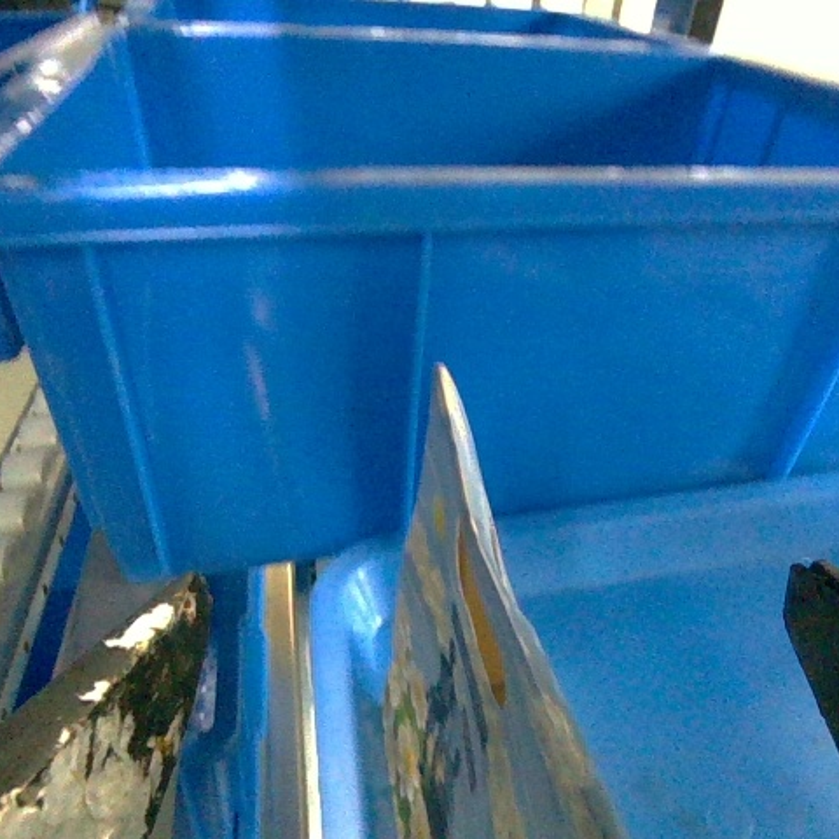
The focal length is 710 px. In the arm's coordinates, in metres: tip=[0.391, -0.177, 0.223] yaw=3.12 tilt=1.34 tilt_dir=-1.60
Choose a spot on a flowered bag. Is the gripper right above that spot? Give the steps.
Flowered bag: pixel (488, 759)
Going straight down, the gripper lands at: (480, 747)
Offset right in the image ~ 0.002 m
Offset up in the image ~ 0.000 m
Image right, in the arm's axes = (cos(yaw), sin(yaw)) = (cos(3.12), sin(3.12)) = (-1.000, 0.022)
Image up, in the arm's axes = (-sin(yaw), cos(yaw)) = (-0.022, -1.000)
Move = offset right * image right + offset up * image up = 0.002 * (-1.000, 0.022) + 0.000 * (-0.022, -1.000) = (-0.002, 0.000) m
Target = tip + move = (0.391, -0.177) + (-0.002, 0.000) = (0.389, -0.177) m
Length of the move = sqrt((-0.002)**2 + 0.000**2) = 0.002 m
Lined up (within 0.02 m)? 0.002 < 0.02, so yes
